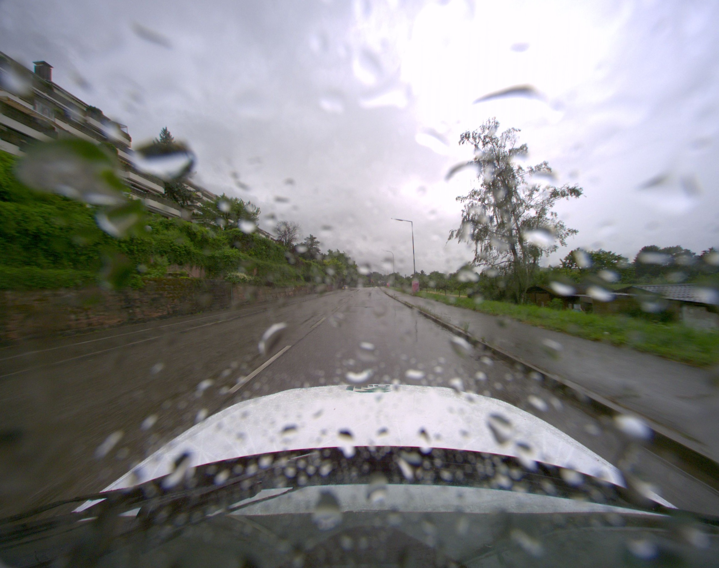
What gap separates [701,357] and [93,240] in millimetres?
16547

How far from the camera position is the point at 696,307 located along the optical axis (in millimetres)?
10335

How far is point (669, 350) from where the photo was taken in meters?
4.59

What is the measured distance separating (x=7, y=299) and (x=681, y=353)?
48.6 feet

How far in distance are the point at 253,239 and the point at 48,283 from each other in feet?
57.9

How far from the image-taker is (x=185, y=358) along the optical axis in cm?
582

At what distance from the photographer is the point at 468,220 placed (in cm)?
2251

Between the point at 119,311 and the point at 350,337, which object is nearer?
the point at 350,337

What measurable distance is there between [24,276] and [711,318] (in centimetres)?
2240

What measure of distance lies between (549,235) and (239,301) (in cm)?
2512

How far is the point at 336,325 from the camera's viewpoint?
1006cm

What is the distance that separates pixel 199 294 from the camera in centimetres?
1518

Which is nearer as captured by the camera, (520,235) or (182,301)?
(182,301)

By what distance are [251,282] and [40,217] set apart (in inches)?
541

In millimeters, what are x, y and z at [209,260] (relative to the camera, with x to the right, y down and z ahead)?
(-11471, -1591, 19924)

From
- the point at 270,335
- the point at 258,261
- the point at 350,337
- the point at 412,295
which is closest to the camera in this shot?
the point at 350,337

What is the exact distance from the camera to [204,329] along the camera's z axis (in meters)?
10.1

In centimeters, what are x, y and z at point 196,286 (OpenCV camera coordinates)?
(-939, 21, 1505)

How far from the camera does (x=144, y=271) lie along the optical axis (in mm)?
12532

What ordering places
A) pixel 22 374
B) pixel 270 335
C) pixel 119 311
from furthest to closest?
pixel 119 311, pixel 270 335, pixel 22 374

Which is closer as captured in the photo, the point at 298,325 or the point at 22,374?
the point at 22,374

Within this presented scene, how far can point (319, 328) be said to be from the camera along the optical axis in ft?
30.4

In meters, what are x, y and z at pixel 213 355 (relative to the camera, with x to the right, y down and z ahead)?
(-3.40, 1.62, 6.06)
